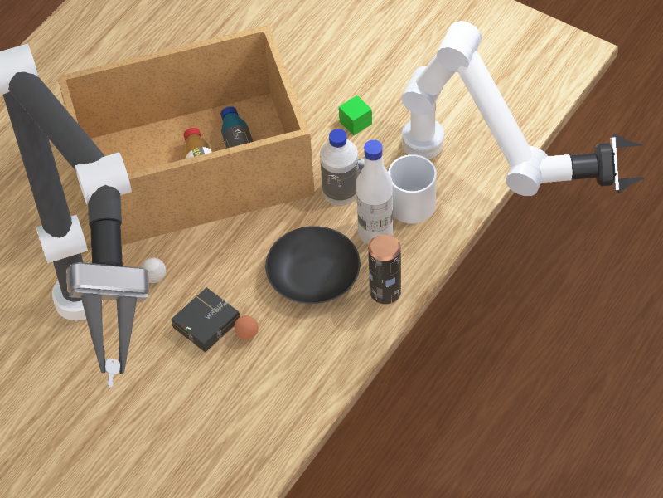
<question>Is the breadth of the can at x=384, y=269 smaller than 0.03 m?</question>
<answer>no</answer>
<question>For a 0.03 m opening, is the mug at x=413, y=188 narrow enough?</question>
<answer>no</answer>
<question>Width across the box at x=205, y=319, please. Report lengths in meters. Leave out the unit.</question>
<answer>0.09</answer>
